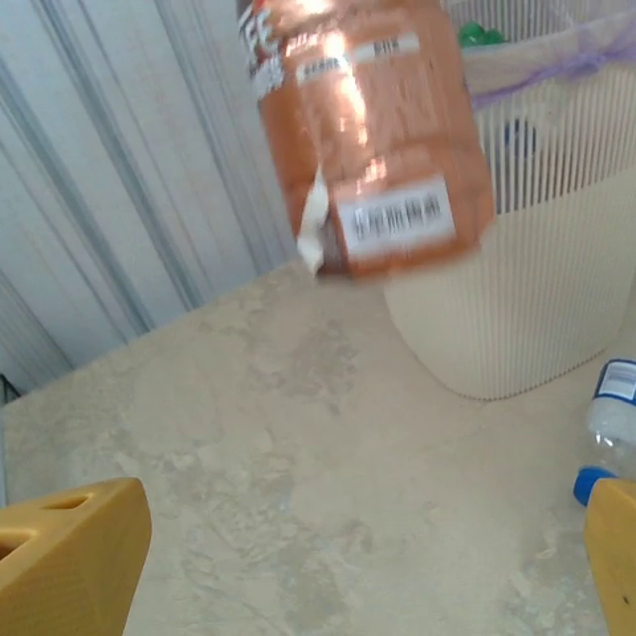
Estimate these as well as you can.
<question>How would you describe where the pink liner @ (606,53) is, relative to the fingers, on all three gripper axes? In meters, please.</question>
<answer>right 0.132 meters, then up 0.073 meters, then forward 0.255 meters</answer>
